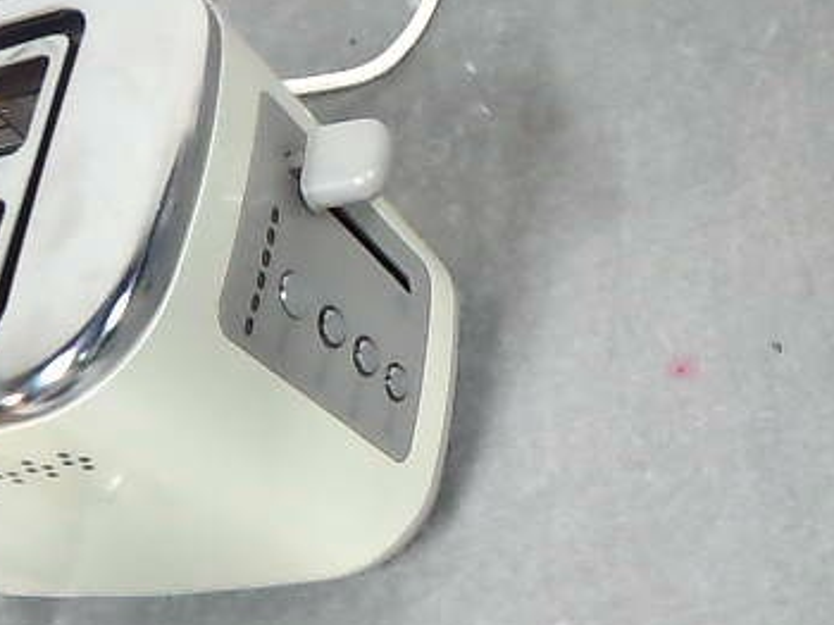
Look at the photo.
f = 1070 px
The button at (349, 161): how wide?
Roughly 2.8 centimeters.

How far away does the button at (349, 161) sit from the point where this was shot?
Roughly 32.6 centimeters.

